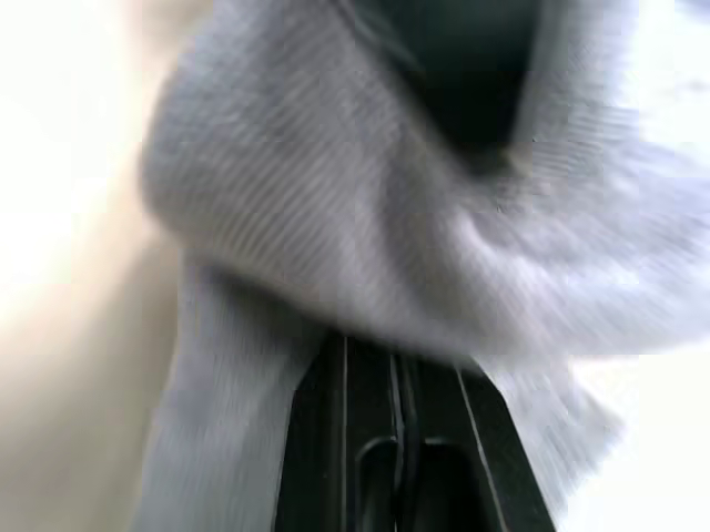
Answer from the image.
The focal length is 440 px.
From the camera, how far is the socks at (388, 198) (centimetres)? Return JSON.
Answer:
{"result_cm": 5.7}
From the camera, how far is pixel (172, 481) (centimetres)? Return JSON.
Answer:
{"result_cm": 7.5}
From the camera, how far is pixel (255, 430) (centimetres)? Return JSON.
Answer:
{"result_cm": 7.7}
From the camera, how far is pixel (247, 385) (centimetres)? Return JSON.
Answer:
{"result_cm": 7.7}
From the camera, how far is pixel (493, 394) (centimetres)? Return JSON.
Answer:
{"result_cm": 6.4}
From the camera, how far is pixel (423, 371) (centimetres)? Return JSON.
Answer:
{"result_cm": 6.3}
